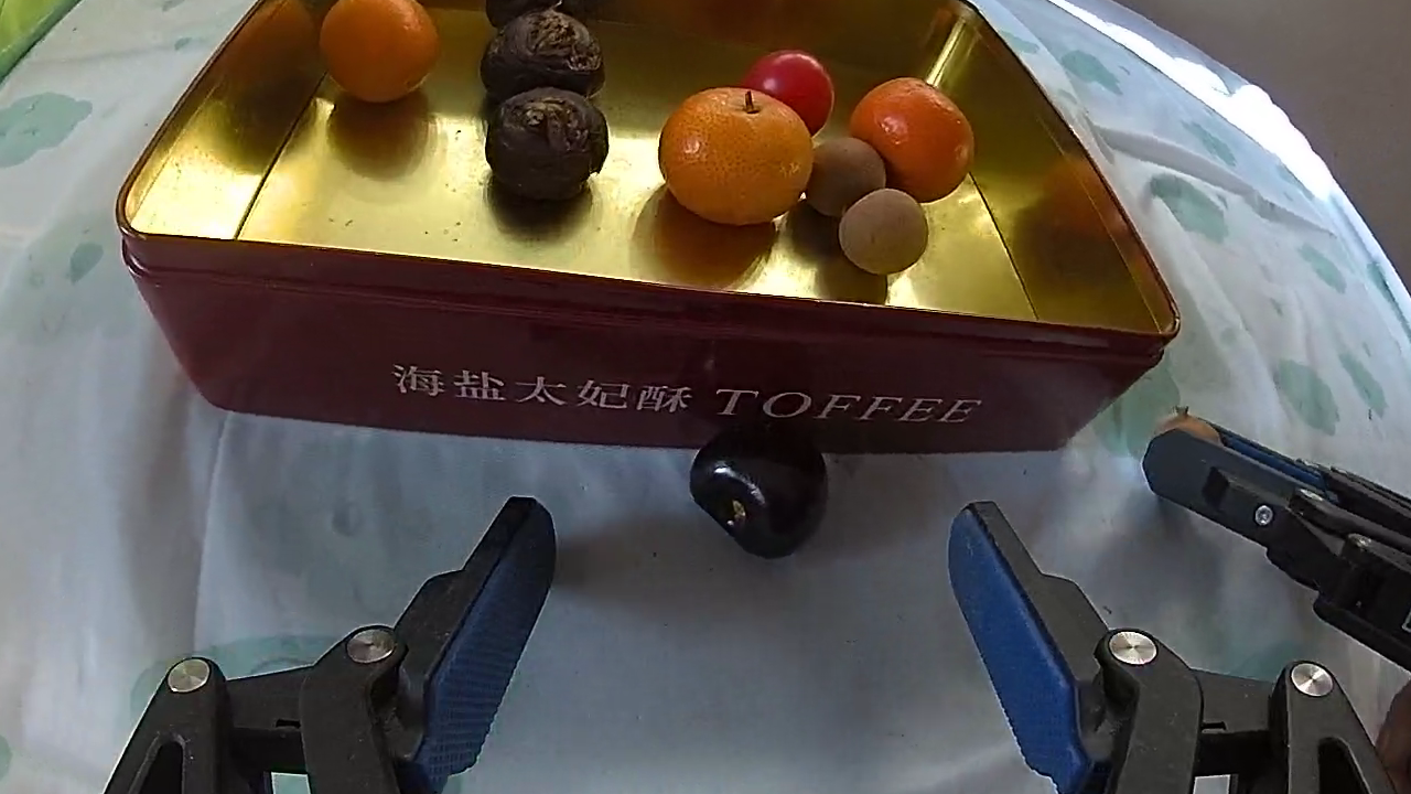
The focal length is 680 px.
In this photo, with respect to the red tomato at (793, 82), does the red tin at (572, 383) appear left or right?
left
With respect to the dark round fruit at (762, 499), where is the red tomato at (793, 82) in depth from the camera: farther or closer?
farther
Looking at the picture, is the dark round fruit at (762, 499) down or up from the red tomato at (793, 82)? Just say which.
down
